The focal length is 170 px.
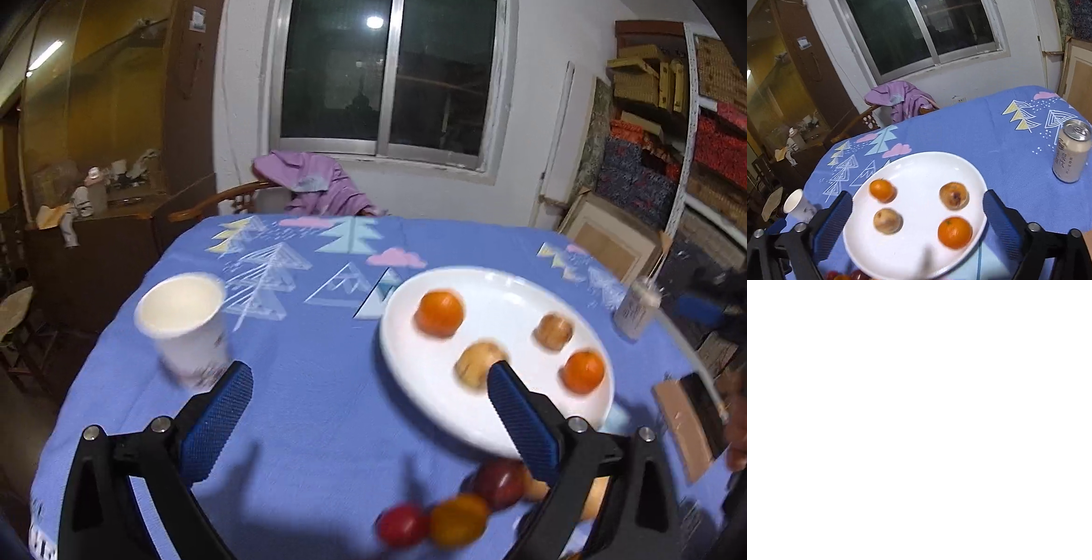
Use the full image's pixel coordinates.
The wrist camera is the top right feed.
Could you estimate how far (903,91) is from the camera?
1.032 metres

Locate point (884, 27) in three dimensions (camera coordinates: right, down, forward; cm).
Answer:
(-28.6, -94.0, 116.4)

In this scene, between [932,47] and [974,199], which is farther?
[932,47]

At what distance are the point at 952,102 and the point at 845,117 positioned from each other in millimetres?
882

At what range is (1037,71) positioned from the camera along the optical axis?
1044 millimetres

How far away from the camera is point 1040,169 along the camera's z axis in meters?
0.246

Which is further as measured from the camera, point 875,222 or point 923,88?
point 923,88

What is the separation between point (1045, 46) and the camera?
0.884 metres

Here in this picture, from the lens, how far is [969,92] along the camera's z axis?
4.147 ft

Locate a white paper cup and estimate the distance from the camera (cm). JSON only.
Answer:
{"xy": [797, 206], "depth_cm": 29.0}

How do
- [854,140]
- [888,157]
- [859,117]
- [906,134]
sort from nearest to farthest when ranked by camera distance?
[888,157] < [906,134] < [854,140] < [859,117]

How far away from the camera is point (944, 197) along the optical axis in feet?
0.791

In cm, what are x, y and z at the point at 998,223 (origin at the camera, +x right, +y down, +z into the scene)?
(4.5, 4.8, 8.2)

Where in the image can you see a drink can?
(1070, 151)

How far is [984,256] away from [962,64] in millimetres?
1235

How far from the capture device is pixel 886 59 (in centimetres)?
134.6

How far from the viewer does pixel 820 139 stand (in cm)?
107.4

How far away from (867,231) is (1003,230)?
26.6 cm

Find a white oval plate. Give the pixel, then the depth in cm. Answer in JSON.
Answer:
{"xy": [917, 260], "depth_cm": 19.9}

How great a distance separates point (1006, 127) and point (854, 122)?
100.1 centimetres
